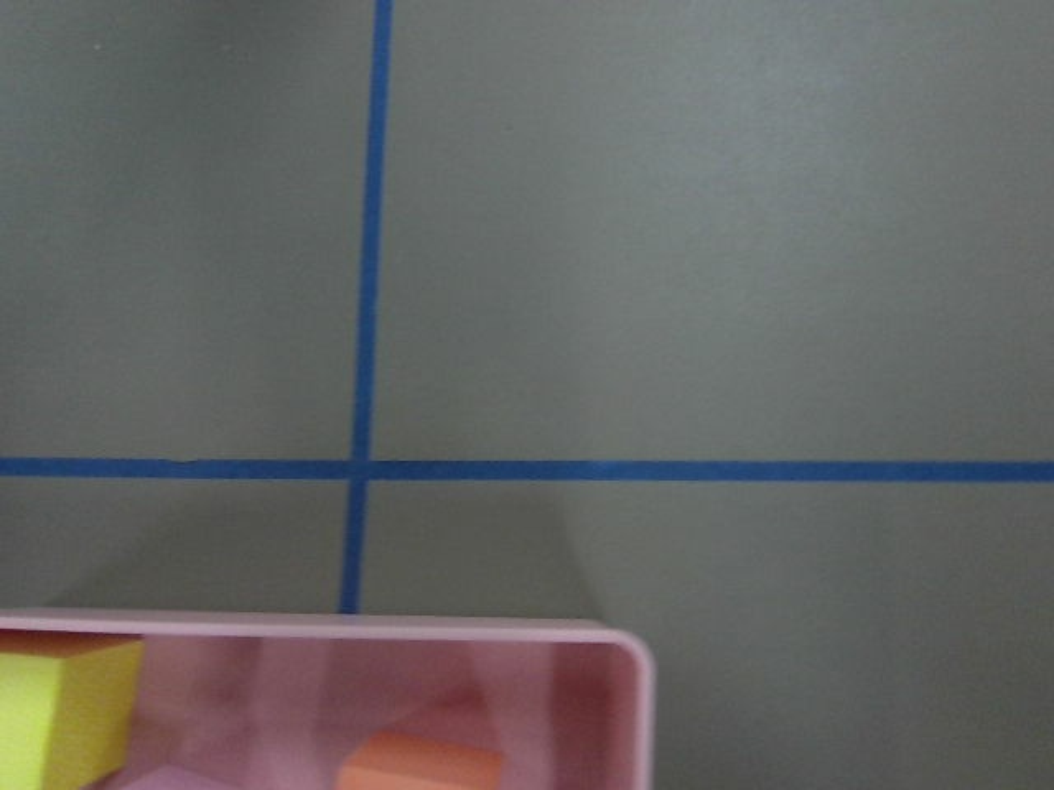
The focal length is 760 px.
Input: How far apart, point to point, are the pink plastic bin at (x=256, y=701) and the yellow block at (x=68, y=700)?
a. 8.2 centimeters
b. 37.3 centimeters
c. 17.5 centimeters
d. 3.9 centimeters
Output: a.
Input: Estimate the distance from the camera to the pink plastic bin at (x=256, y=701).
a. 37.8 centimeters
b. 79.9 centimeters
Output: a.
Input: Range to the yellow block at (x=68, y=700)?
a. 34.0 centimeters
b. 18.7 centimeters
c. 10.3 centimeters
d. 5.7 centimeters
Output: a.
